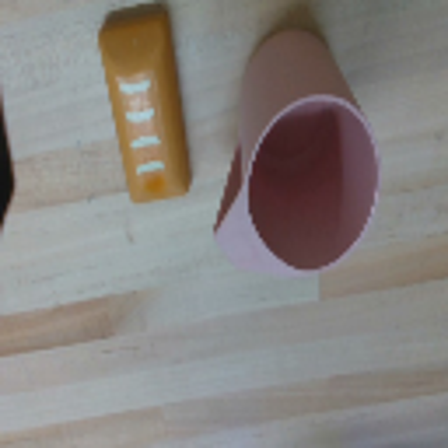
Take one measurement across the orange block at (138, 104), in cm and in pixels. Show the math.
Actual size: about 4.9 cm
Endpoints: (112, 108), (181, 98)
Apparent size = sqrt((181 - 112)^2 + (108 - 98)^2) = 70 px
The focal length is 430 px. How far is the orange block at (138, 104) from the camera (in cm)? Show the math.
Depth = focal length * actual size / apparent size = 430 * 4.9 / 70 = 30.1 cm
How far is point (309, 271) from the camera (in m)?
0.249
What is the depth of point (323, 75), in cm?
25.3
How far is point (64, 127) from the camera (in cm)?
33.6
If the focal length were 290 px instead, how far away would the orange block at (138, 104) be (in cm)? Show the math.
Depth = focal length * actual size / apparent size = 290 * 4.9 / 70 = 20.3 cm
